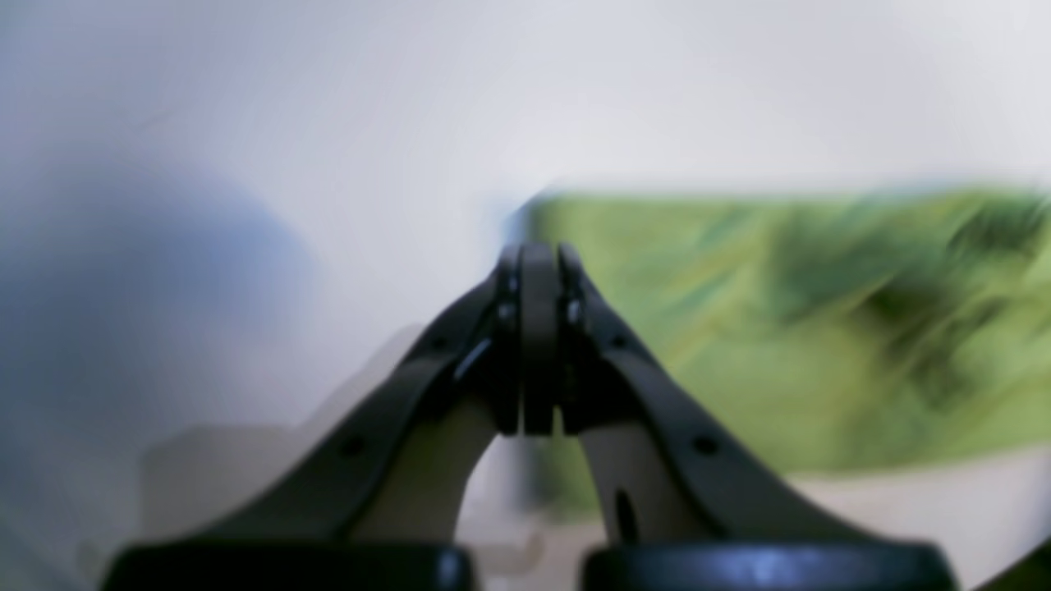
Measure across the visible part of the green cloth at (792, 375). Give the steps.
Physical span: about 13.6 cm
Edge pixels: (789, 199), (794, 473)
Span in the image = sqrt((794 - 789)^2 + (473 - 199)^2) = 274 px
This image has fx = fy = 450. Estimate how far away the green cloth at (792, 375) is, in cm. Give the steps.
Depth = focal length * physical span / span in the image = 450 * 13.6 / 274 = 22.3 cm
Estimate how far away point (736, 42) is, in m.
0.220
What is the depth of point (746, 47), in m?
0.222
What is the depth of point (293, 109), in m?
0.177
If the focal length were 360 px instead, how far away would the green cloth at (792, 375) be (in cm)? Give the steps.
Depth = focal length * physical span / span in the image = 360 * 13.6 / 274 = 17.9 cm
